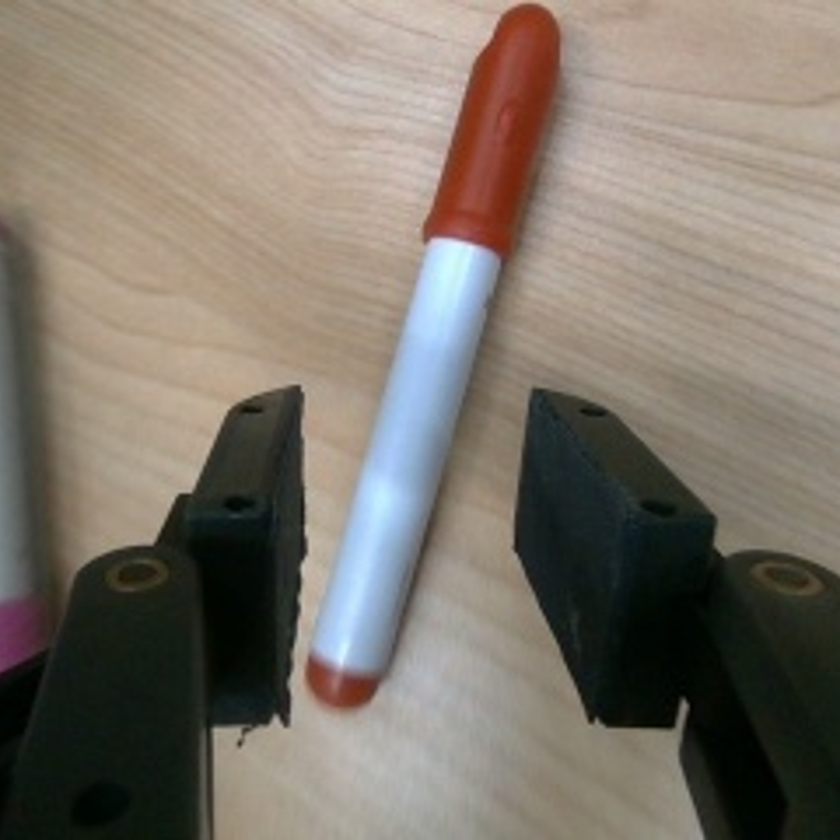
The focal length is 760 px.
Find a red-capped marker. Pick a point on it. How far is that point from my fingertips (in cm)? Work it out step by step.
Where the fingertips would meet: at (398, 463), depth ≈ 11.2 cm
Red-capped marker: at (421, 404), depth ≈ 14.0 cm
Ahead = object depth − fingertip depth = 14.0 − 11.2 = 2.8 cm
Right of the fingertips ≈ 0.6 cm
Down from the fingertips ≈ -0.9 cm
Straight-line distance = √(ahead² + right² + down²) = √(2.8² + 0.6² + (-0.9)²) = 3.0 cm
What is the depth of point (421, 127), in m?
0.16
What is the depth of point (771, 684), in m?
0.06
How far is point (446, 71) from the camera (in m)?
0.16
